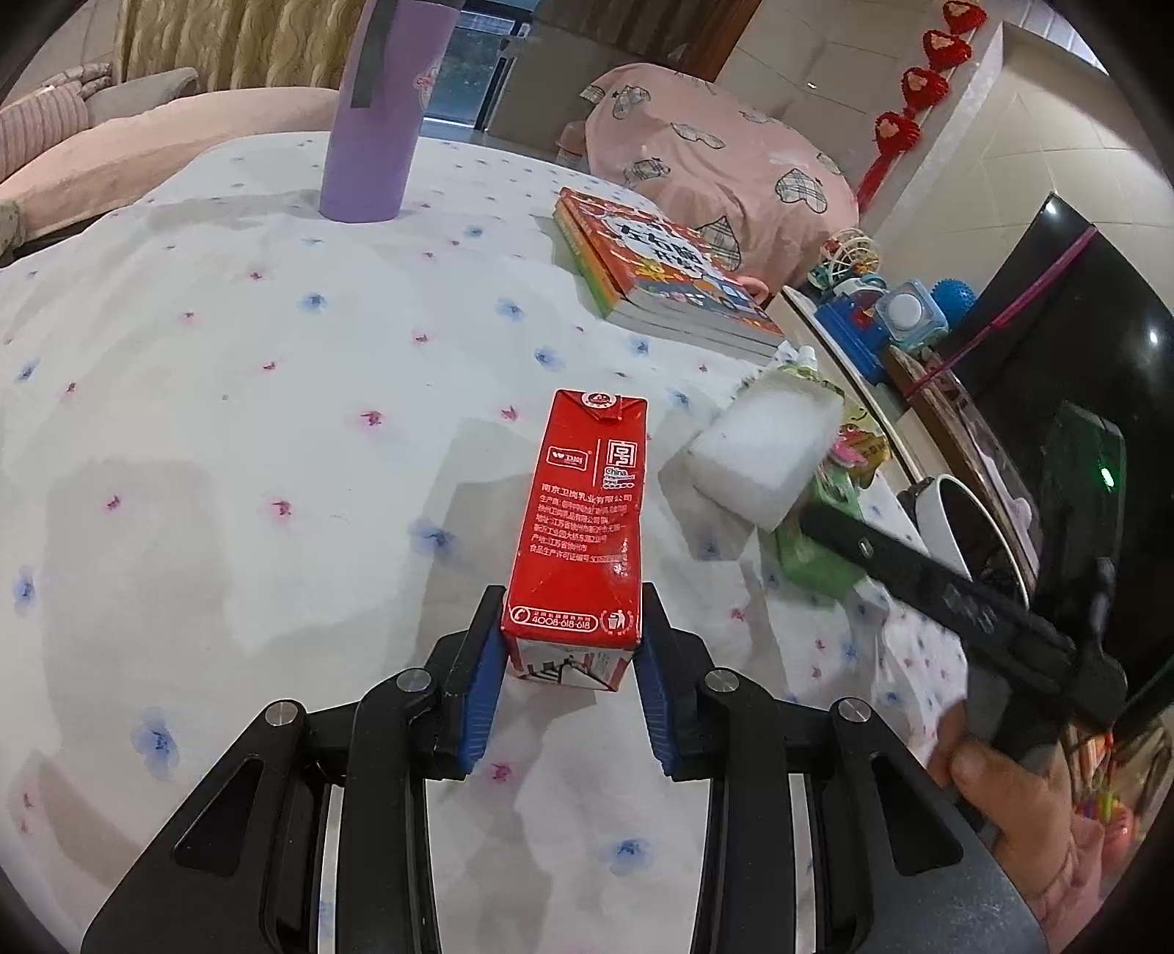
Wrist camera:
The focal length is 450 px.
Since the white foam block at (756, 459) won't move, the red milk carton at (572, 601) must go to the right in the image to meet it.
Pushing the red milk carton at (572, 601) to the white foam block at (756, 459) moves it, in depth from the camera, farther
